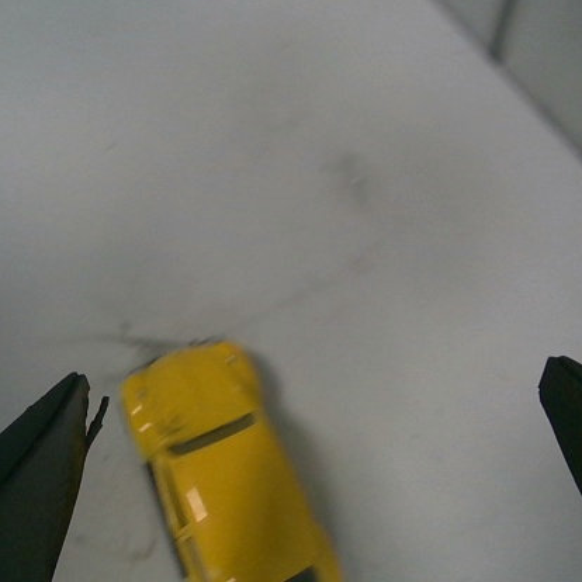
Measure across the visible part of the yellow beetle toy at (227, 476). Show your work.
Physical size ≈ 4.1 cm
Endpoints: (161, 502), (286, 455)
Size in pixels = √((286 - 161)² + (502 - 455)²) = 134 px
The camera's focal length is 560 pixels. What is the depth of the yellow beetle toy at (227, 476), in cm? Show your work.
Depth = focal length × physical size / size in pixels = 560 × 4.1 / 134 = 17.1 cm
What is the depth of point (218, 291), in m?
0.239
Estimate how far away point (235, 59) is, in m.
0.318
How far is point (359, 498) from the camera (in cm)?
19.8
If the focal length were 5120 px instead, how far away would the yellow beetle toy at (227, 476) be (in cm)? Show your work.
Depth = focal length × physical size / size in pixels = 5120 × 4.1 / 134 = 156.7 cm
